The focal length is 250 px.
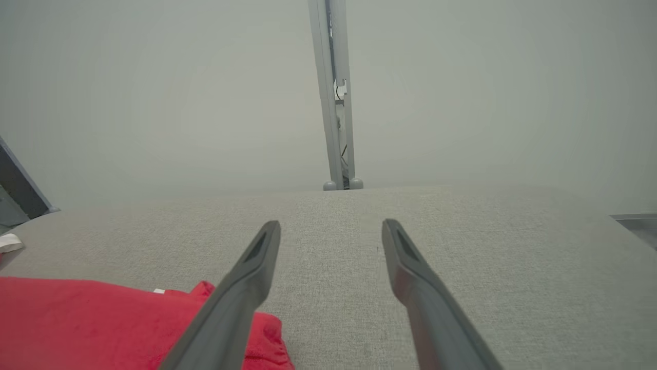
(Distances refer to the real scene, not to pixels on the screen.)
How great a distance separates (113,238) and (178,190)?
1.451 ft

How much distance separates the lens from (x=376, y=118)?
0.641 m

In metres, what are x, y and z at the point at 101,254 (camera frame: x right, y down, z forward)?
(-0.309, 0.067, 0.338)

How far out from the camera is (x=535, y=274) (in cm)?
24.0

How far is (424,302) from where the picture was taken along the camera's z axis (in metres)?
0.070

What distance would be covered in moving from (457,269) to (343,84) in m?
0.510

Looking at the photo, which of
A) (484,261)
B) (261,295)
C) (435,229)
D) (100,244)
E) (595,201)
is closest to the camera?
(261,295)

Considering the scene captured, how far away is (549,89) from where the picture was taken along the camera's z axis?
567 millimetres

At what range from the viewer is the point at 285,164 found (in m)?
0.716

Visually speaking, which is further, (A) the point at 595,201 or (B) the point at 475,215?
(A) the point at 595,201

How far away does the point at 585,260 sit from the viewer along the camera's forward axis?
0.249 meters

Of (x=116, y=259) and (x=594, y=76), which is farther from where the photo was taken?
(x=594, y=76)

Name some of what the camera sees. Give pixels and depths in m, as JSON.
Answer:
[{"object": "grey post", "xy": [335, 103], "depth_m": 0.634}]

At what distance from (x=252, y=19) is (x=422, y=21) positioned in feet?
1.194

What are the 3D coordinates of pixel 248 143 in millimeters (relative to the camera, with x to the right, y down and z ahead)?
(-217, -167, 689)

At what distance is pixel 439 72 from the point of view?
0.573m

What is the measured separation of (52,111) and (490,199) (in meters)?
1.071

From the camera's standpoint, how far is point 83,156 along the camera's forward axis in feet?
2.407
